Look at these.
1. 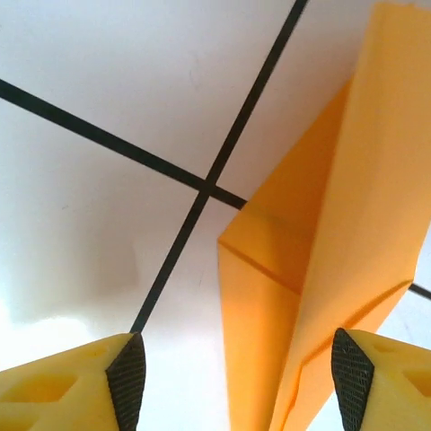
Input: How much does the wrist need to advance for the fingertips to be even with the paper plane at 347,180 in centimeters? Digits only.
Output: 5.9
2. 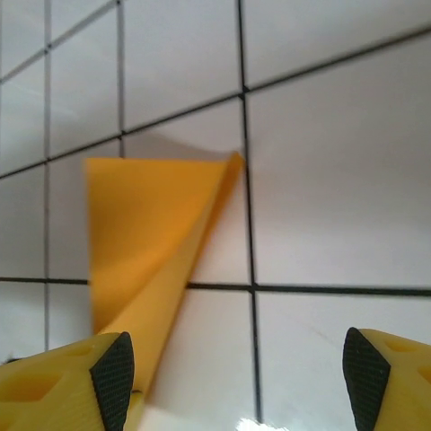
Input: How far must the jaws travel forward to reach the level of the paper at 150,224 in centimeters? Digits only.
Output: 12.1
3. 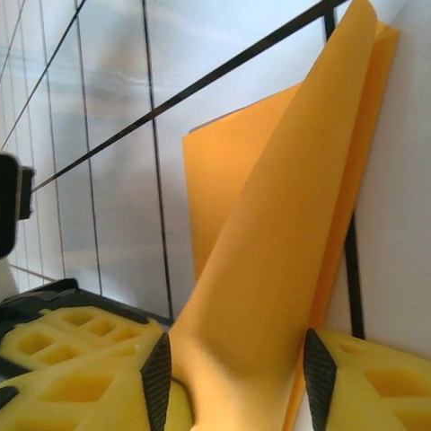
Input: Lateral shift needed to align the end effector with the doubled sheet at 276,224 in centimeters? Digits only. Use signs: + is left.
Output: -0.9
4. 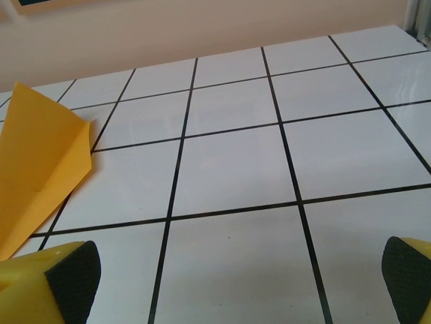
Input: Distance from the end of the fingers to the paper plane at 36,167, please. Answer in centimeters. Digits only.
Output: 26.6
